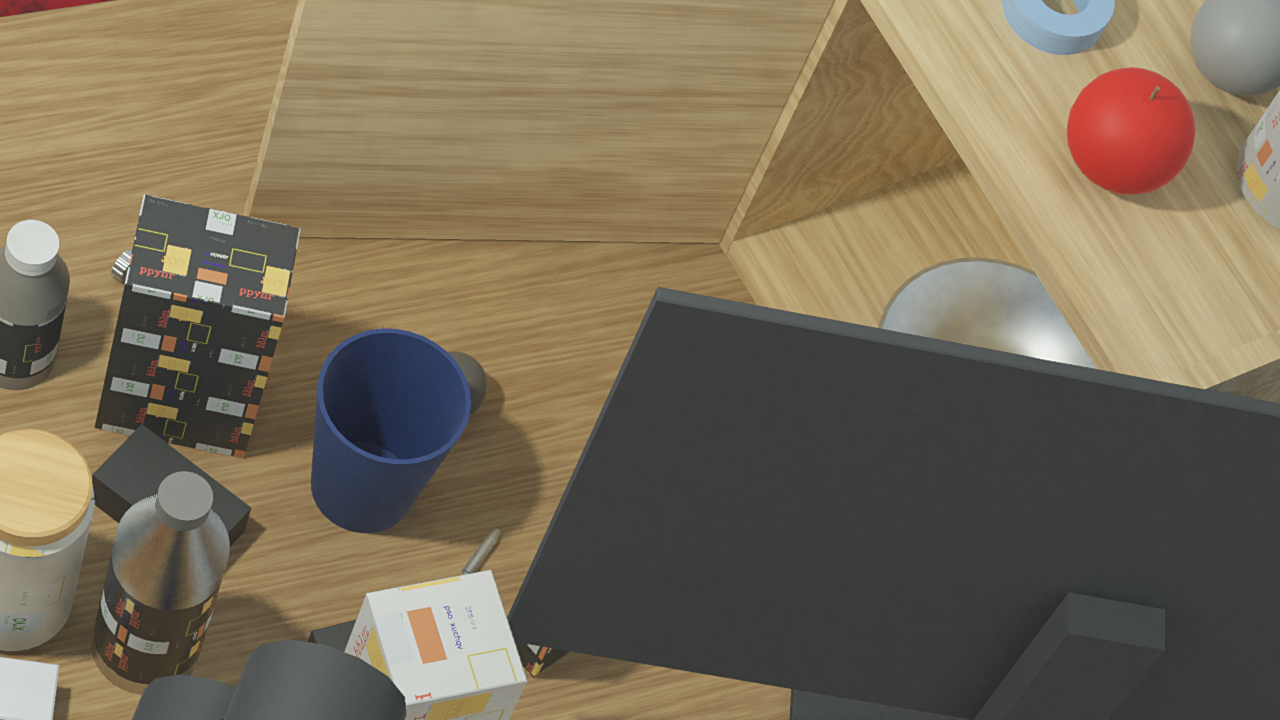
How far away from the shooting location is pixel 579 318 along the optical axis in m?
2.297

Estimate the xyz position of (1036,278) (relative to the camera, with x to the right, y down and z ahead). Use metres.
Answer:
(0.256, -0.053, 2.325)

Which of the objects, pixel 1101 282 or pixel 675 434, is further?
pixel 1101 282

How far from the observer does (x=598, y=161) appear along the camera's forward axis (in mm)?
2242

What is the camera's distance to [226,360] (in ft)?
6.870

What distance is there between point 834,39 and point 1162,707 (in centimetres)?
44.0

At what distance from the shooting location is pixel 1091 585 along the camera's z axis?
194.2 cm

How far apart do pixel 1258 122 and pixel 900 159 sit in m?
0.354

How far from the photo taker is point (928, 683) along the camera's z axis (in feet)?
6.745

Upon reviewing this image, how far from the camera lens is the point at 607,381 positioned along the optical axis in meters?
2.279

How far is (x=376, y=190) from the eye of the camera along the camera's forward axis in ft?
7.346

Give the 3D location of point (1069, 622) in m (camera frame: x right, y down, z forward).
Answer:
(0.232, 0.141, 1.938)

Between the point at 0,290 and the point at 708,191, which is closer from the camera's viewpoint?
the point at 0,290

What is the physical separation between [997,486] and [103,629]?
1.773 ft

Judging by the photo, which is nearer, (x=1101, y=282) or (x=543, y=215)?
(x=1101, y=282)

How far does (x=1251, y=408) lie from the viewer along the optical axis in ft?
5.830

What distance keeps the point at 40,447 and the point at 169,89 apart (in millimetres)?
388

